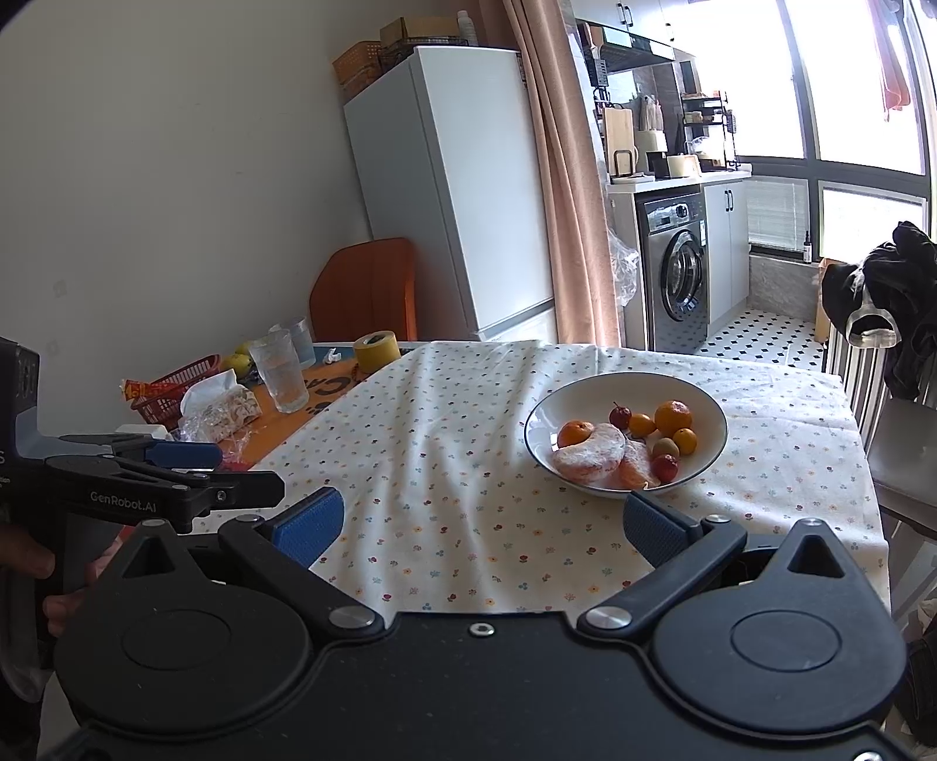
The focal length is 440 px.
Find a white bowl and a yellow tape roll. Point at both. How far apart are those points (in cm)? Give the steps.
White bowl: pixel (590, 400), depth ≈ 49.3 cm
Yellow tape roll: pixel (375, 350), depth ≈ 74.2 cm
Difference across the image ≈ 31.9 cm
Depth difference = 74.2 - 49.3 = 24.9 cm
Distance = √(difference across the image² + depth difference²) = √(31.9² + 24.9²) = 40.5 cm
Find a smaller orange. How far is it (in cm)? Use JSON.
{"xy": [684, 437], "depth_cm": 39.2}
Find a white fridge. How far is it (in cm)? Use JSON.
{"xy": [440, 133], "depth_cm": 102.2}
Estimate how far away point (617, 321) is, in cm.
152.5
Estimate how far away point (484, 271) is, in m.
1.228
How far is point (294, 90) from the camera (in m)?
1.177
